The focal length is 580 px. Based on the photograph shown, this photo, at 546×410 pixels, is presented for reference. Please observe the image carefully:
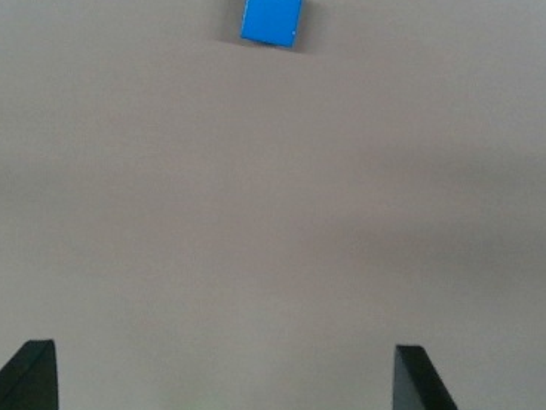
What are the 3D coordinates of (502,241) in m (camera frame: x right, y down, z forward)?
(0.259, 0.040, 0.656)

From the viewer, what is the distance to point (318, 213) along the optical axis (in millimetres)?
644

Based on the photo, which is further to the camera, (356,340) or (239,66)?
(356,340)

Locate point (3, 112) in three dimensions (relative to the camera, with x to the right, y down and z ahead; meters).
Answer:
(-0.288, -0.099, 0.604)

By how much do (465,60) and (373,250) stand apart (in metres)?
0.231

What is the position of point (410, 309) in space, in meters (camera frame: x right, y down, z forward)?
(0.160, 0.121, 0.687)

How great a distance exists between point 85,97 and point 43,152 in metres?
0.079

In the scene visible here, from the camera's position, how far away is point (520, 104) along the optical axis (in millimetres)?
600

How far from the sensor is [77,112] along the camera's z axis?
60.3cm

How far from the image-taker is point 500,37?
575mm

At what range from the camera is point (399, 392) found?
5.66 inches

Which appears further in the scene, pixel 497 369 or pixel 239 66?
pixel 497 369

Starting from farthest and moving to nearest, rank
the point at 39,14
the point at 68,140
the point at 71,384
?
the point at 71,384, the point at 68,140, the point at 39,14

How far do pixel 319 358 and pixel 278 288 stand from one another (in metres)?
0.106

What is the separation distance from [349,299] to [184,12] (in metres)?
0.370

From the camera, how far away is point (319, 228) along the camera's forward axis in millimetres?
651

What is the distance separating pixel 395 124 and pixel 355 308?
0.223m

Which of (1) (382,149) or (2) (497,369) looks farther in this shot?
(2) (497,369)

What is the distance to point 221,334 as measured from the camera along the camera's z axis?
700 millimetres

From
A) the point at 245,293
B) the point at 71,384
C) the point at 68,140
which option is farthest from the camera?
the point at 71,384

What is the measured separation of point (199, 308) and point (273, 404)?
0.526ft

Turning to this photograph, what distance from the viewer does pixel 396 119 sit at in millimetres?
606

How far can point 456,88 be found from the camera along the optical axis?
1.948 feet
